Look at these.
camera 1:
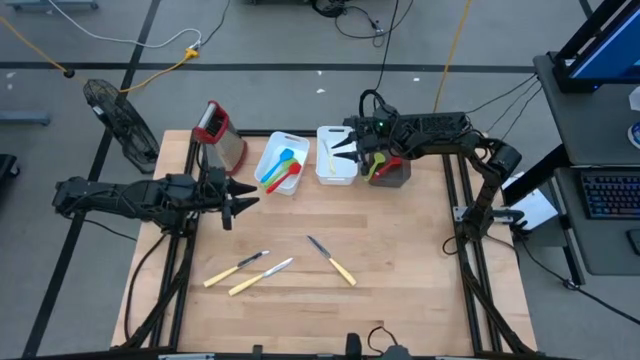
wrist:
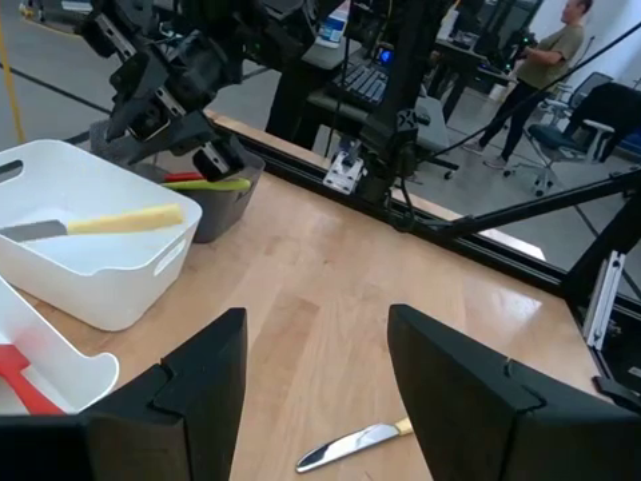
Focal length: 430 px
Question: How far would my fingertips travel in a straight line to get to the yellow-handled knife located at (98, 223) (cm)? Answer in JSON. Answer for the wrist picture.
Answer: {"result_cm": 41.8}

